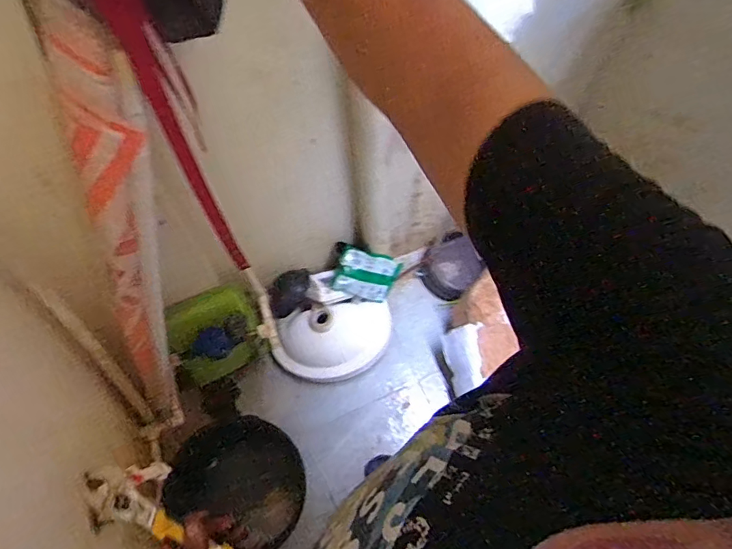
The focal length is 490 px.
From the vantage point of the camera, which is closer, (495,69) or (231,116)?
(495,69)

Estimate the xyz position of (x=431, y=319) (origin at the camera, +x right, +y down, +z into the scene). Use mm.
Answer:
(226, 157, 1713)

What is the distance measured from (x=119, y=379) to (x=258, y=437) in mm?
380

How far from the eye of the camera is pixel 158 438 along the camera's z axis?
51.86 inches

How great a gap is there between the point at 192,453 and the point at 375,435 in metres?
0.574

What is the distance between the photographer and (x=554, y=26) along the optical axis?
1.197 m

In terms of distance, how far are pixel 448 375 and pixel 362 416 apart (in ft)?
1.029

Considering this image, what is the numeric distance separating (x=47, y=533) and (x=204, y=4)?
90.7 cm

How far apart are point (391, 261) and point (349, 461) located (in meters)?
0.650

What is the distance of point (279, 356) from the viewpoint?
1.625 m

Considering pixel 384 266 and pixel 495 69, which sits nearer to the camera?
pixel 495 69

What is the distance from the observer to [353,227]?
156.7 centimetres

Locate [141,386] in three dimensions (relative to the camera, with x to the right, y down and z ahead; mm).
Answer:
(-589, 292, 1295)

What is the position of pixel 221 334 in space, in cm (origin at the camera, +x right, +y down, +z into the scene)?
(-43.3, 17.9, 148.2)

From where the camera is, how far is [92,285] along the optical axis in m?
1.048

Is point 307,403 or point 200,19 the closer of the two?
point 200,19

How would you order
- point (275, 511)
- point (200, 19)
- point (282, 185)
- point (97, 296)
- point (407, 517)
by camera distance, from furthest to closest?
point (282, 185) → point (275, 511) → point (97, 296) → point (200, 19) → point (407, 517)

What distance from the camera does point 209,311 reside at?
4.764 ft

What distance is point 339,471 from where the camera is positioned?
1560 mm

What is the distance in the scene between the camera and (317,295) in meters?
1.532

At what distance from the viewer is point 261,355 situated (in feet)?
5.202

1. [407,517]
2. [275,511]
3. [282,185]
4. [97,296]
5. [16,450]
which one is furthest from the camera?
[282,185]

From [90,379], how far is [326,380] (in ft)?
2.275
